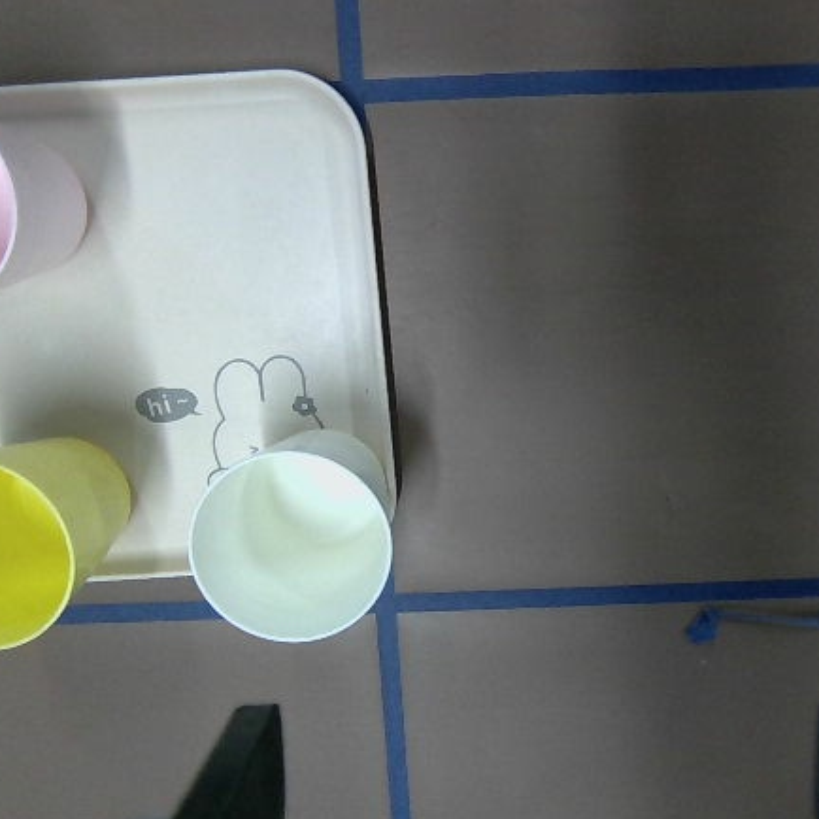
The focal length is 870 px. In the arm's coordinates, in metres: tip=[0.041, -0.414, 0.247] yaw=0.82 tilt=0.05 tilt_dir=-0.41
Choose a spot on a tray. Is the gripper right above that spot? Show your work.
Tray: pixel (206, 329)
Spot straight below the gripper: (511, 443)
Error right in the image: about -0.137 m
Error up in the image: about 0.056 m
Image right, in the arm's axes = (cos(yaw), sin(yaw)) = (cos(0.82), sin(0.82)) = (0.682, 0.731)
Image up, in the arm's axes = (-sin(yaw), cos(yaw)) = (-0.731, 0.682)
Move = error right * image right + error up * image up = -0.137 * (0.682, 0.731) + 0.056 * (-0.731, 0.682) = (-0.134, -0.062) m
Goal = tip + move = (0.041, -0.414) + (-0.134, -0.062) = (-0.093, -0.476) m
Distance to move = sqrt((-0.134)^2 + (-0.062)^2) = 0.148 m
Lined up (within 0.02 m)? 0.148 >= 0.02, so no
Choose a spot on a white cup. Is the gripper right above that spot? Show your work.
White cup: pixel (289, 555)
Spot straight below the gripper: (511, 443)
Error right in the image: about -0.102 m
Error up in the image: about -0.046 m
Image right, in the arm's axes = (cos(yaw), sin(yaw)) = (cos(0.82), sin(0.82)) = (0.682, 0.731)
Image up, in the arm's axes = (-sin(yaw), cos(yaw)) = (-0.731, 0.682)
Move = error right * image right + error up * image up = -0.102 * (0.682, 0.731) + (-0.046) * (-0.731, 0.682) = (-0.036, -0.106) m
Goal = tip + move = (0.041, -0.414) + (-0.036, -0.106) = (0.005, -0.520) m
Distance to move = sqrt((-0.036)^2 + (-0.106)^2) = 0.112 m
Lined up (within 0.02 m)? 0.112 >= 0.02, so no
